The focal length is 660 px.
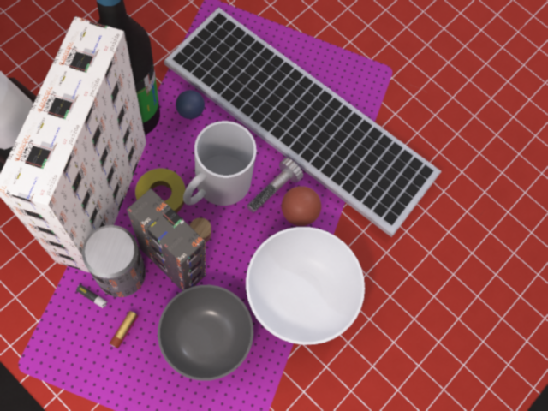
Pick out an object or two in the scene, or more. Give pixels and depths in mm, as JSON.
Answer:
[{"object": "box", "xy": [168, 241], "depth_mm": 755}, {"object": "bowl", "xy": [305, 285], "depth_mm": 926}, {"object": "ball", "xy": [300, 205], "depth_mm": 910}, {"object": "can", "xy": [114, 260], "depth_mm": 792}]

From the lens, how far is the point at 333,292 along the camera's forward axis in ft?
3.026

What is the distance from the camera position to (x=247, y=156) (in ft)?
3.080

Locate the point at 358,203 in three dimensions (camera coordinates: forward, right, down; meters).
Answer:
(0.964, 0.123, -0.003)

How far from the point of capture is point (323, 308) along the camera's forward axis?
3.005ft

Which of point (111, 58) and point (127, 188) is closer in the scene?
point (111, 58)

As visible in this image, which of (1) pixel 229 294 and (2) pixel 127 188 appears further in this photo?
(2) pixel 127 188

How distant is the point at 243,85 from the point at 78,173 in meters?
0.378

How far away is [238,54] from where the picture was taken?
1023 millimetres

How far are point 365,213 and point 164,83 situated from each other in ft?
1.189

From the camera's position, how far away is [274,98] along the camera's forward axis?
100.4 centimetres

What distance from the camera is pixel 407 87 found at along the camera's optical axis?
1.053 metres

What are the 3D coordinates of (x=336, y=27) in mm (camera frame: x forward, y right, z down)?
(1077, 102, -289)

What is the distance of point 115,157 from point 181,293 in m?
0.194

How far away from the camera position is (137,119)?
88.2cm

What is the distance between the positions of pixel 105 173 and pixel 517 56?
27.65 inches

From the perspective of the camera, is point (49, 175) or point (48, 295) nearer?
point (49, 175)

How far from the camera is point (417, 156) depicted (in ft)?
3.276
